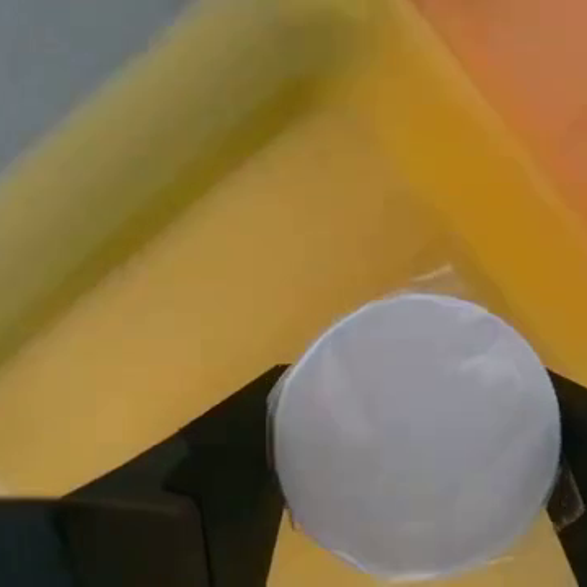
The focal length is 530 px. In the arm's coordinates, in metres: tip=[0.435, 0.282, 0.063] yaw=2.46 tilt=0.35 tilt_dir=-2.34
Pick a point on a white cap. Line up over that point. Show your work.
White cap: at (416, 413)
Spot straight below the gripper: (409, 390)
Offset right in the image ≈ -0.002 m
Offset up in the image ≈ 0.001 m
Image right, in the arm's axes = (cos(yaw), sin(yaw)) = (cos(2.46), sin(2.46)) = (-0.777, 0.630)
Image up, in the arm's axes = (-sin(yaw), cos(yaw)) = (-0.630, -0.777)
Move = offset right × image right + offset up × image up = -0.002 × (-0.777, 0.630) + 0.001 × (-0.630, -0.777) = (0.001, -0.002) m
Goal = tip + move = (0.435, 0.282) + (0.001, -0.002) = (0.436, 0.280) m
Distance to move = √(0.001² + (-0.002)²) = 0.002 m
Lined up before moving (within 0.02 m)? 0.002 < 0.02, so yes
